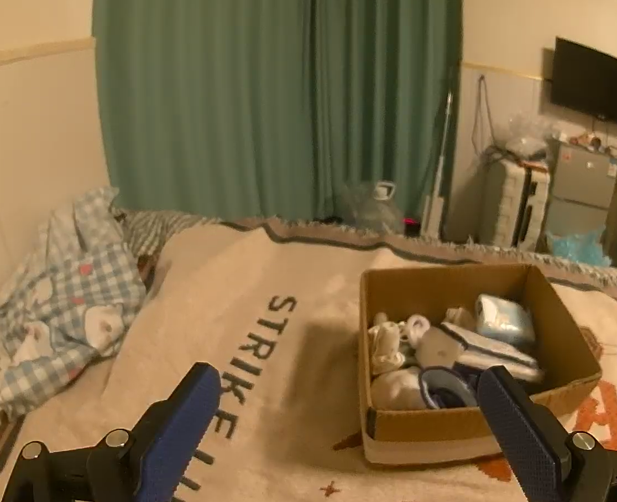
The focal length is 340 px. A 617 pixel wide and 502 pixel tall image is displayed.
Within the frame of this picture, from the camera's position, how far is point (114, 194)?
2.166ft

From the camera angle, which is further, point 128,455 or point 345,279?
point 345,279

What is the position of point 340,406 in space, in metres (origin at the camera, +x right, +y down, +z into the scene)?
(0.033, 0.169, 0.343)

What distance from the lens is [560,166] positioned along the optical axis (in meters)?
1.360

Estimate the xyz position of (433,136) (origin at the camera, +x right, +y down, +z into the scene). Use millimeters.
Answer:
(776, -741, 1982)

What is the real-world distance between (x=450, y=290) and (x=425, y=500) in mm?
238

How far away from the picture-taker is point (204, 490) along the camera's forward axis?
10.66 inches

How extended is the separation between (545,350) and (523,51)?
201.8cm

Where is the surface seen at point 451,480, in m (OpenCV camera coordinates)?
(0.131, 0.217, 0.250)

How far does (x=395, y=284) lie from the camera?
38.0 centimetres

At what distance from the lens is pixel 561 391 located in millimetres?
201

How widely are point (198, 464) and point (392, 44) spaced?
2.212 m

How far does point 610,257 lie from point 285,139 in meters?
2.102

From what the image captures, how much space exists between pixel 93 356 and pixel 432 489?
44.4 centimetres

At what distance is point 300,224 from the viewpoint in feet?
2.228

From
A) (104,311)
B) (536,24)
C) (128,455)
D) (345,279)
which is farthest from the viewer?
(536,24)

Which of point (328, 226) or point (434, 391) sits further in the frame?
point (328, 226)

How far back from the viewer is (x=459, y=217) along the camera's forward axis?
6.784 feet

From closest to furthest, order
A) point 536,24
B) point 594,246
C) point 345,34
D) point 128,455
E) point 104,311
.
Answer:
point 128,455
point 104,311
point 594,246
point 536,24
point 345,34

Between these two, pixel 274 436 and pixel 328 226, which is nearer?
pixel 274 436

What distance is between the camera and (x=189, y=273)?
0.512 metres

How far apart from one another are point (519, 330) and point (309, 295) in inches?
11.56

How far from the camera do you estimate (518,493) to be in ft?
0.706
